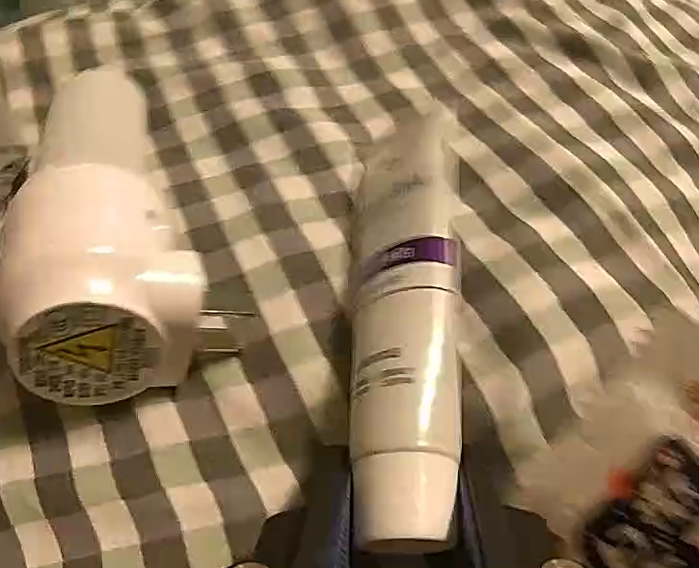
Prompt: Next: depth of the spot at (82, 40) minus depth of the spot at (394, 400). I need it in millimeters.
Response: 91

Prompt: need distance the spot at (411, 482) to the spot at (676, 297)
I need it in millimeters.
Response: 92

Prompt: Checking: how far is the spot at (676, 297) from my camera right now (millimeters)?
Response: 140

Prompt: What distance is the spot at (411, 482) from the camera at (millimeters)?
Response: 97

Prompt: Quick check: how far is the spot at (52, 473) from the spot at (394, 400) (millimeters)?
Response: 78

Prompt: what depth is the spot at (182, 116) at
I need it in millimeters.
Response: 183

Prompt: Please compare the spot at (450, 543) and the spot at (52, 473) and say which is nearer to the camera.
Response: spot at (450, 543)

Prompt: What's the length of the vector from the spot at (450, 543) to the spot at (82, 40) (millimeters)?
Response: 211

